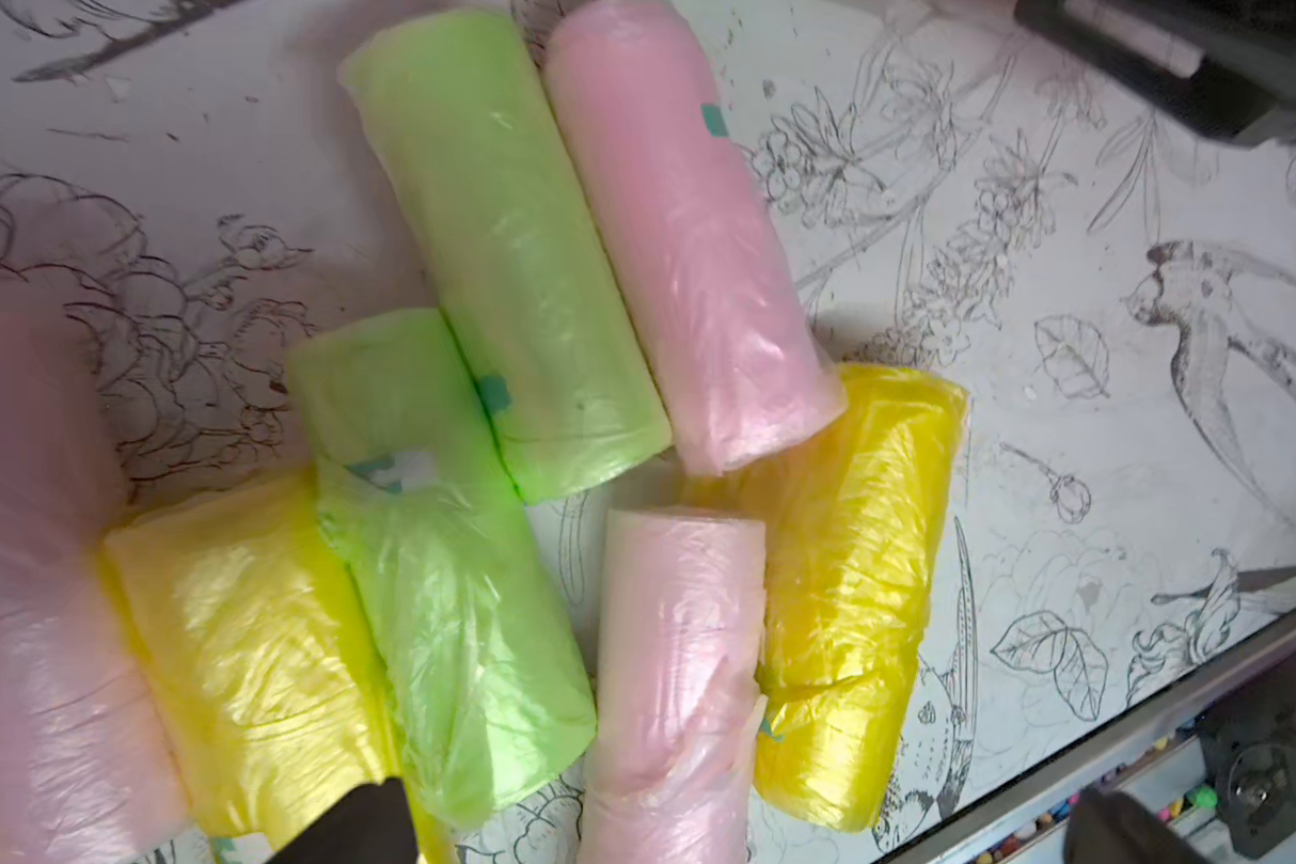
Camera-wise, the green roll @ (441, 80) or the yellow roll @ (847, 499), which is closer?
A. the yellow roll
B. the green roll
B
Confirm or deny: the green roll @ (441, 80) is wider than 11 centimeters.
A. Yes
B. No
B
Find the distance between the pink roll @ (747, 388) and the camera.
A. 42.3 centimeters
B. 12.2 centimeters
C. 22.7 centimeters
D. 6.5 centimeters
C
